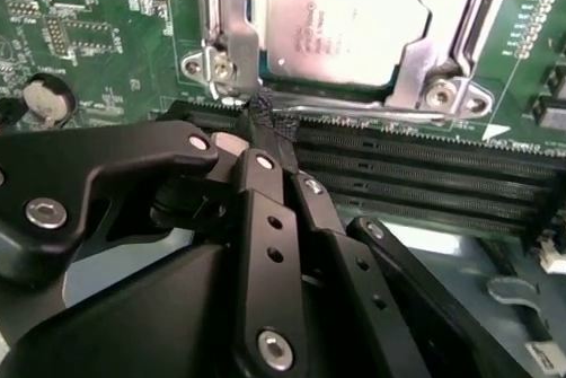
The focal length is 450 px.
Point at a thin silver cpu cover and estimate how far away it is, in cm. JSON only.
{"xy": [344, 16], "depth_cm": 12.5}
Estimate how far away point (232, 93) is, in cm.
16.2
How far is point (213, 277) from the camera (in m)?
0.081
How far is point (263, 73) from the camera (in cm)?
14.7
